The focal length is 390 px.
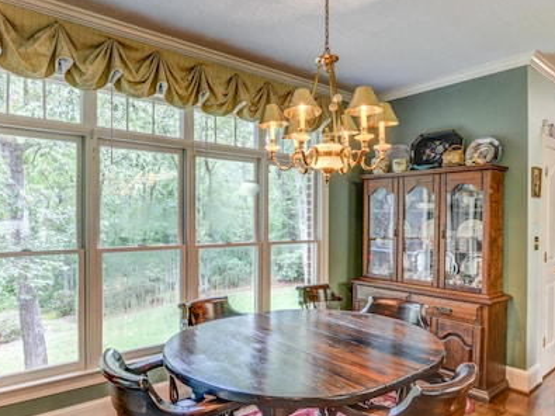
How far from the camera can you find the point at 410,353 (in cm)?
183

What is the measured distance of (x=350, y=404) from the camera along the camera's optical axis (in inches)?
55.8

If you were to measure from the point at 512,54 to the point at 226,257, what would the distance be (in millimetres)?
2829

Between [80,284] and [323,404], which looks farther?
[80,284]

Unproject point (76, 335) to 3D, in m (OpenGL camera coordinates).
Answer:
(-1.37, -0.87, -2.55)

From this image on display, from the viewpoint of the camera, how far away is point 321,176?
4027 millimetres

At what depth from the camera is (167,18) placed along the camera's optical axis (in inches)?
104

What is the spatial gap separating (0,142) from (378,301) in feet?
8.69

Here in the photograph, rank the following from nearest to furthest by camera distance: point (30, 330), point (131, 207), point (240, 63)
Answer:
point (30, 330)
point (131, 207)
point (240, 63)

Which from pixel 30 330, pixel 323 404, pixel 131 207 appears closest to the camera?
pixel 323 404

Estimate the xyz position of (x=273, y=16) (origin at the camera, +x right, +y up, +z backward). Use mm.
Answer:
(-38, 1245, -2643)

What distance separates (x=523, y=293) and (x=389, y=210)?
50.3 inches

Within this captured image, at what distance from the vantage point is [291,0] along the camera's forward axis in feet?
8.02

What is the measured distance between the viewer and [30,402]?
90.7 inches

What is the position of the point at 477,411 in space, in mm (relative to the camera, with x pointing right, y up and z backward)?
(1464, -1508, -2967)

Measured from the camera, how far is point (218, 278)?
3324mm

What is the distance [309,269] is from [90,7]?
2.85m

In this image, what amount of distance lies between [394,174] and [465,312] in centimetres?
136

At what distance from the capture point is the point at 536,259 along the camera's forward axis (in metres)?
3.46

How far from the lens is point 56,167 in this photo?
99.1 inches

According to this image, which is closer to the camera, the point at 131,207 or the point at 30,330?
the point at 30,330

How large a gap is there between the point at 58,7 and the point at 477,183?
10.8ft

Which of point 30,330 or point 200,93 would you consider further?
point 200,93
